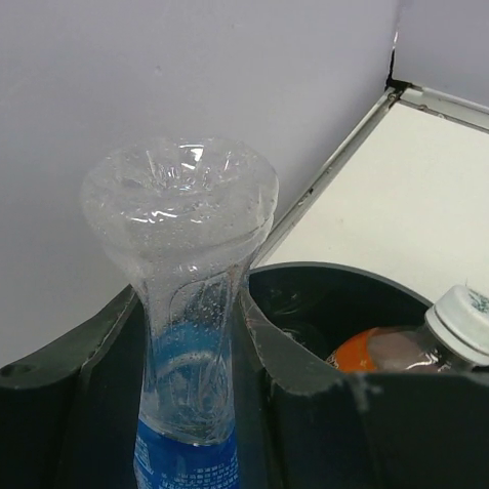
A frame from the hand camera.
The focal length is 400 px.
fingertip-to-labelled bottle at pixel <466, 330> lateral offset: right 111 mm
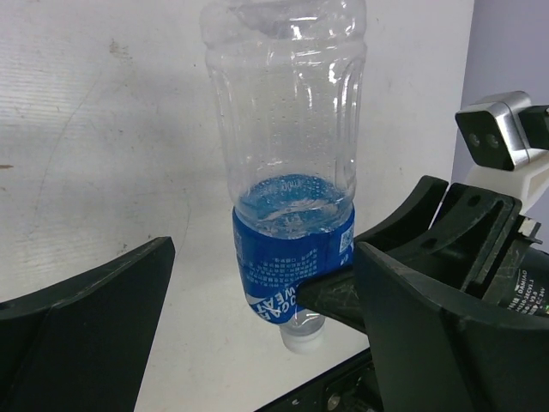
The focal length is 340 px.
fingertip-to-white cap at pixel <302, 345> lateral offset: right 24 mm
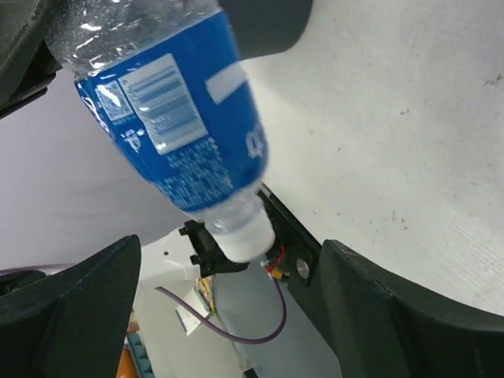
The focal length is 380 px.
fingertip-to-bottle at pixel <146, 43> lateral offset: left 28 mm
